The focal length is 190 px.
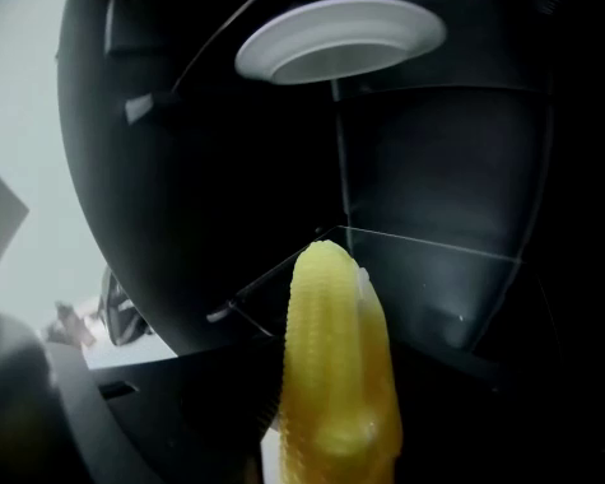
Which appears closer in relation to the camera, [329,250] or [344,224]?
[329,250]

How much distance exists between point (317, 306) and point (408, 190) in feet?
0.714

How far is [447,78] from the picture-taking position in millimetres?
141

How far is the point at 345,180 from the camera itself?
0.971 ft

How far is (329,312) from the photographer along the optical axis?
90 mm

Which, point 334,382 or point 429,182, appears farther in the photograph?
point 429,182

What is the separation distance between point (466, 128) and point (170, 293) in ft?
1.175

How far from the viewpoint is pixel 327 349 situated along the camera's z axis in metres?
0.078

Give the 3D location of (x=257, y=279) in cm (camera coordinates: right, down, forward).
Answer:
(-5.5, 4.6, 23.7)

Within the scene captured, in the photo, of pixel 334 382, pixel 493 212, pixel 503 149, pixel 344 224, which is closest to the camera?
pixel 334 382

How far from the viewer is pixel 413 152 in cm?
20.6

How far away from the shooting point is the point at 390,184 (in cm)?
24.4

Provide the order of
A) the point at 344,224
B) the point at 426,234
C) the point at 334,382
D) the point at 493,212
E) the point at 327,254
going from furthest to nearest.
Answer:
1. the point at 344,224
2. the point at 426,234
3. the point at 493,212
4. the point at 327,254
5. the point at 334,382

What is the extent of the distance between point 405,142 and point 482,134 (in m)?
0.095

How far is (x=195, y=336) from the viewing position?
0.621 feet

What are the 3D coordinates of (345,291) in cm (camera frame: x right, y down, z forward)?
(2.2, 2.5, 9.4)

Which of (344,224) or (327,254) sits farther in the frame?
(344,224)

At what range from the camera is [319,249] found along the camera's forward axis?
0.112m

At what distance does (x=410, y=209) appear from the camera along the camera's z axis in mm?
236

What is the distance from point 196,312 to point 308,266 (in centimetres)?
15.3

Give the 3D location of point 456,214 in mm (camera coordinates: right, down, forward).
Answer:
(194, -36, 195)

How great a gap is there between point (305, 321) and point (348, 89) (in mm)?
303

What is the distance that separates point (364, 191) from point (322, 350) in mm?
252
